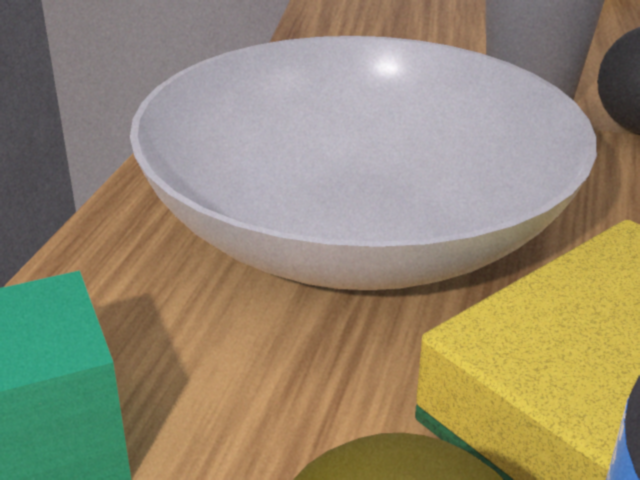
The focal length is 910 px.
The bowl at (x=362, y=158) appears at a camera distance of 17.5in.
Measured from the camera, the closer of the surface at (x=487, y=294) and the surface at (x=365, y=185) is the surface at (x=487, y=294).
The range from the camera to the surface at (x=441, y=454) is 8.0in.
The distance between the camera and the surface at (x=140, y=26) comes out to 92.9in.
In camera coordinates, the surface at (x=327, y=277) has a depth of 12.6in.
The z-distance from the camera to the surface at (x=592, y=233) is 15.8in.
